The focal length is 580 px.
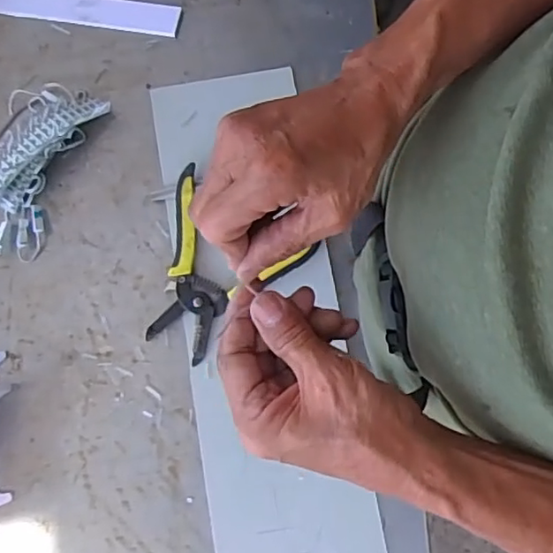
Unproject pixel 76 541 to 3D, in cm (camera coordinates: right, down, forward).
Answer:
(-16.5, 21.9, 50.9)

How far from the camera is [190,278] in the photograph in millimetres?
519

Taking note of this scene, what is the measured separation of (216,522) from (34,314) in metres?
0.24

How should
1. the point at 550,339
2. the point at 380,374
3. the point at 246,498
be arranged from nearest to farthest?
the point at 550,339 < the point at 380,374 < the point at 246,498

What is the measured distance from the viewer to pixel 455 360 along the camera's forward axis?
12.65 inches

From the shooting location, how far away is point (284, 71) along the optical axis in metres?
0.55

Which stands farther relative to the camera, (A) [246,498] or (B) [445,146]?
(A) [246,498]

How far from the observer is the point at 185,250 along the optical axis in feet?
1.70

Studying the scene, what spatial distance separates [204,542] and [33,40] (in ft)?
1.58

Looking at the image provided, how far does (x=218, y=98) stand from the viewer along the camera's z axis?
0.54m

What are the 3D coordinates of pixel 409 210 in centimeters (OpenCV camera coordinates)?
(7.6, -3.8, 33.0)

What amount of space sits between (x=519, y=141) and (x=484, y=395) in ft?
0.44

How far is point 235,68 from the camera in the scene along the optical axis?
0.55 m

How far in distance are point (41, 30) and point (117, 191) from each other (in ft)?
0.59

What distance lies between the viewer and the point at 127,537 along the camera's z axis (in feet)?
1.66

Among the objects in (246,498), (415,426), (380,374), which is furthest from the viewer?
(246,498)

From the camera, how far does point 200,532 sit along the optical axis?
19.95 inches

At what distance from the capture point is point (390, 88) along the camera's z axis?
0.30 metres

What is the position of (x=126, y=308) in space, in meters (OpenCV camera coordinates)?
(-0.133, 0.028, 0.529)

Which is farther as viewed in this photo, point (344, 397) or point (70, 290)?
point (70, 290)

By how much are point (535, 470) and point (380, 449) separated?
90 mm

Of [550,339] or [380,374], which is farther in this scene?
[380,374]

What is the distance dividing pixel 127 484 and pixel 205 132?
31.7 centimetres
